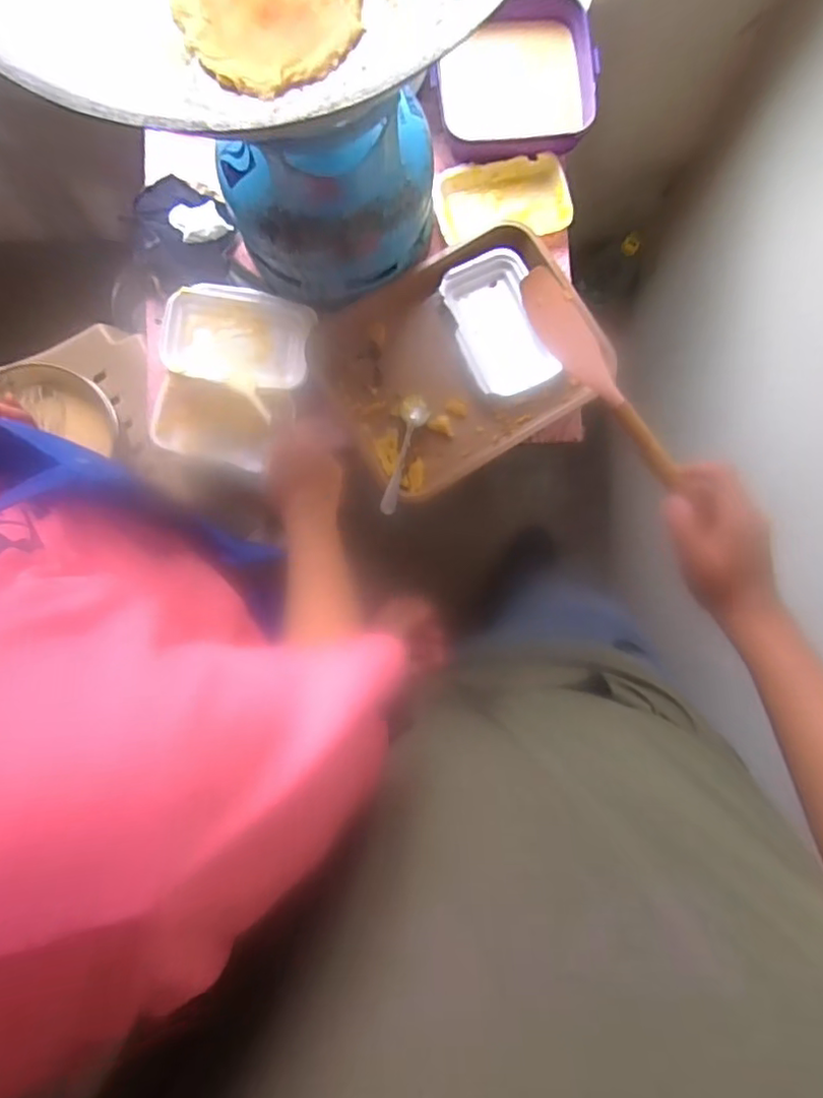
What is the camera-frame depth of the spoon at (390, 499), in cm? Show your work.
Edges: (417, 398), (391, 514)
True size across the view ~ 15.8 cm
Apparent size = sqrt((417 - 391)**2 + (514 - 398)**2) = 119 px
Focal length ~ 600 px
Distance = focal length * true size / apparent size = 600 * 15.8 / 119 = 79.7 cm
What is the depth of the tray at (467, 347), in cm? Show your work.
Edges: (347, 424), (573, 289)
True size across the view ~ 36.6 cm
Apparent size = sqrt((573 - 347)**2 + (424 - 289)**2) = 263 px
Distance = focal length * true size / apparent size = 600 * 36.6 / 263 = 83.5 cm
